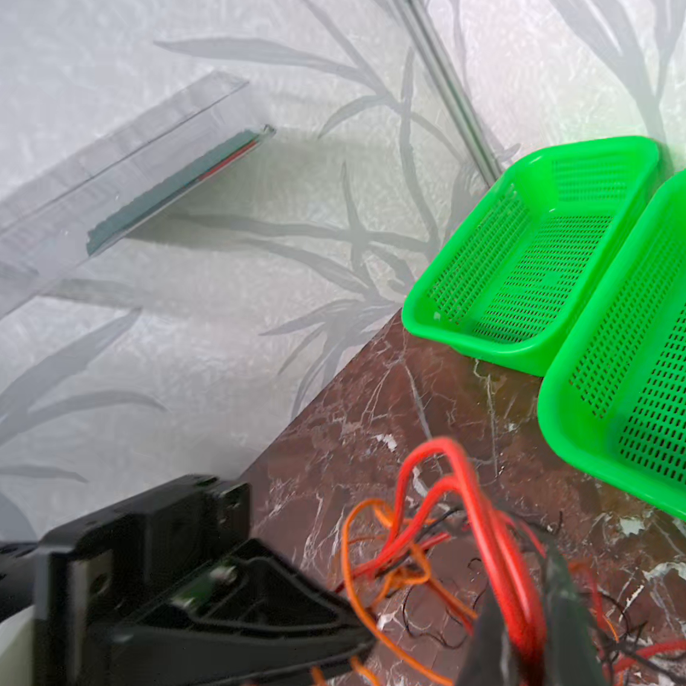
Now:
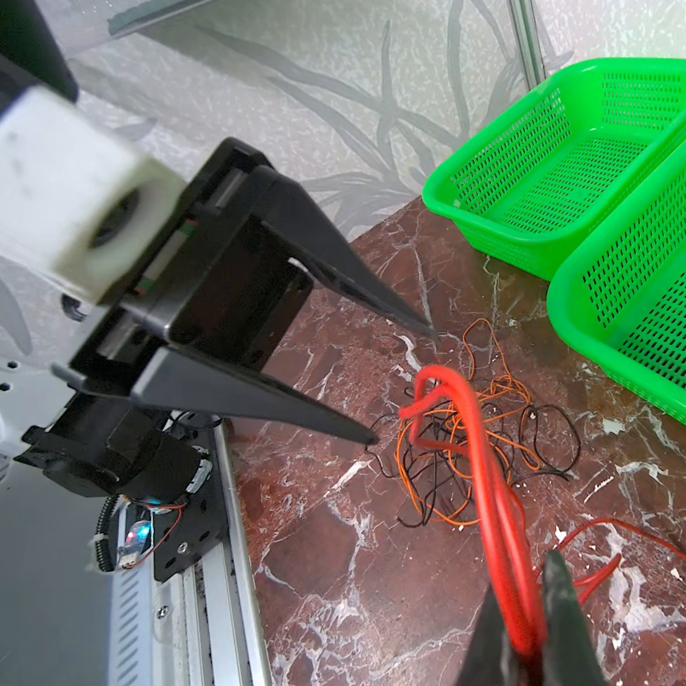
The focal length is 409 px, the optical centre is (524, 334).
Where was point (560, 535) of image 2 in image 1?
hidden
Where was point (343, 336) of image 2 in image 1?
[349, 473]
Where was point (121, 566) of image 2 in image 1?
out of view
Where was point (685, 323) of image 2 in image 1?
[680, 397]
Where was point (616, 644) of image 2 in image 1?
out of view
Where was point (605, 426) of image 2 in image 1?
[623, 527]
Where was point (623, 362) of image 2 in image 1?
[624, 476]
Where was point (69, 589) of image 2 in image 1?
out of view
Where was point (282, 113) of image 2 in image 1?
[259, 268]
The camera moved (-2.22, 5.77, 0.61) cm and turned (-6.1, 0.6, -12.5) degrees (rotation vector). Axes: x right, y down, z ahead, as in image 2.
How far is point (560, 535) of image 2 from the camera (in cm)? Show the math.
Same point in image 1: hidden, so can't triangulate
Depth ≈ 33.2 cm
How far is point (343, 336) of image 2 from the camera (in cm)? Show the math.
Same point in image 1: (349, 473)
Lens distortion: small, but non-square pixels can throw off triangulation
Depth ≈ 55.5 cm
